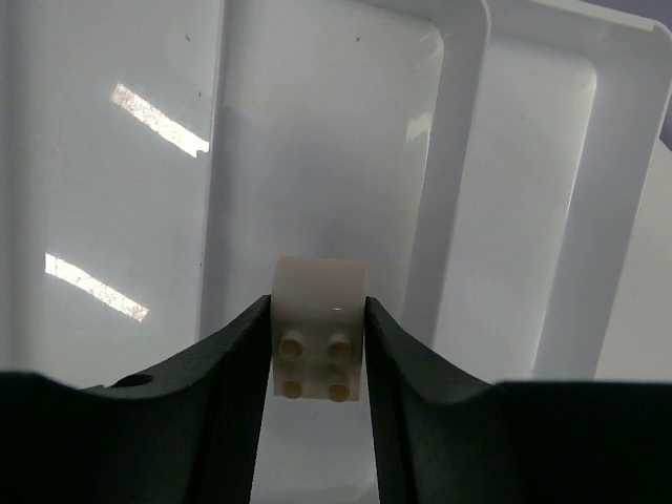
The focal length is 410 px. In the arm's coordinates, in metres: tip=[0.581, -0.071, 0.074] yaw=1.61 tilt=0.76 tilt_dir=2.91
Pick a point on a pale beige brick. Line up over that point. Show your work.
Pale beige brick: at (317, 331)
Where the gripper would land: (318, 303)
Offset right in the picture ≈ -0.004 m
Offset up in the picture ≈ -0.005 m
Picture right, in the arm's axes = (cos(yaw), sin(yaw)) = (cos(1.61), sin(1.61)) = (-0.039, 0.999)
Picture up, in the arm's axes = (-sin(yaw), cos(yaw)) = (-0.999, -0.039)
Move = offset right · picture right + offset up · picture up = -0.004 · (-0.039, 0.999) + (-0.005) · (-0.999, -0.039) = (0.005, -0.004) m
Goal = tip + move = (0.581, -0.071) + (0.005, -0.004) = (0.586, -0.075) m
Length of the move = √(0.005² + (-0.004)²) = 0.006 m
Lined up before moving (within 0.02 m)? 0.006 < 0.02, so yes
